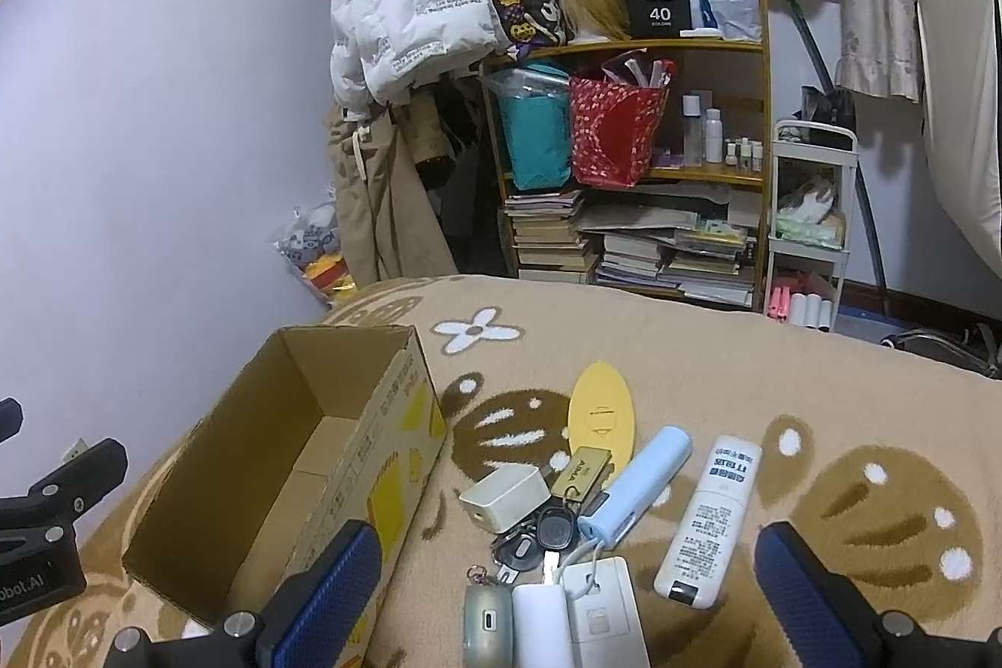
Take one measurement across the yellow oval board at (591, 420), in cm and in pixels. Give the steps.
Physical size ~ 5.5 cm
Endpoints: (568, 420), (634, 420)
Apparent size = 634 - 568 = 66 px
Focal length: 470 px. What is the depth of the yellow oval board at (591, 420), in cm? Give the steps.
Depth = focal length * physical size / apparent size = 470 * 5.5 / 66 = 39.2 cm
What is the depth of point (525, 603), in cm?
23.8
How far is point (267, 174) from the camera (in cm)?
104.5
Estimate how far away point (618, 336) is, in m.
0.489
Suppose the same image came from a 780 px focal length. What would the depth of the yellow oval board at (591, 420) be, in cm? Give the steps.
Depth = focal length * physical size / apparent size = 780 * 5.5 / 66 = 65.0 cm
